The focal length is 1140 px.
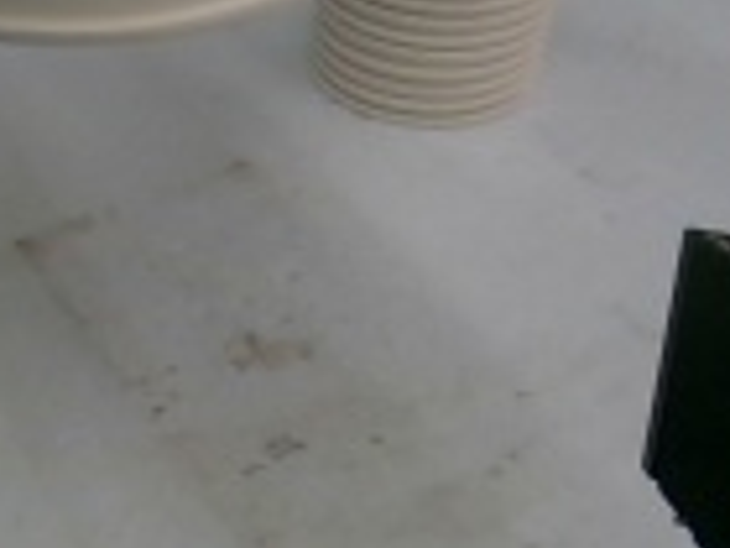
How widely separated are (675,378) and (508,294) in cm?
18.2

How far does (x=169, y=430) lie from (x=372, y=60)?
0.473 ft

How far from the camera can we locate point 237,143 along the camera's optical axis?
0.343 meters

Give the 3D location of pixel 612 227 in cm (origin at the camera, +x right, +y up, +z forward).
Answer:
(6.5, 1.2, 32.7)

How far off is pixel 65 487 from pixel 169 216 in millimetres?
98

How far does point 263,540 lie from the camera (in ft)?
0.769

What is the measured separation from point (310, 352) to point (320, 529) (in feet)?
0.174

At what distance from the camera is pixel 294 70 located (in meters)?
0.376

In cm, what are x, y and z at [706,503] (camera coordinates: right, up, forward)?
(3.1, -2.2, 11.1)

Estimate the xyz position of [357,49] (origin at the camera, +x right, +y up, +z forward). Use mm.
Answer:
(-4, 67, 351)

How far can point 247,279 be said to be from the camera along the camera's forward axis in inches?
11.69

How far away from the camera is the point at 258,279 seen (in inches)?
11.71

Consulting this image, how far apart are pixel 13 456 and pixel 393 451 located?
85 millimetres

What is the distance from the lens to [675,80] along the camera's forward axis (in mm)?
388

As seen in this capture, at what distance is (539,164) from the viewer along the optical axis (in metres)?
0.348

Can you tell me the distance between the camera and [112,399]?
26.0cm

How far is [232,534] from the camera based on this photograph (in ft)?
0.768

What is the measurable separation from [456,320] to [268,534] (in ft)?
0.270
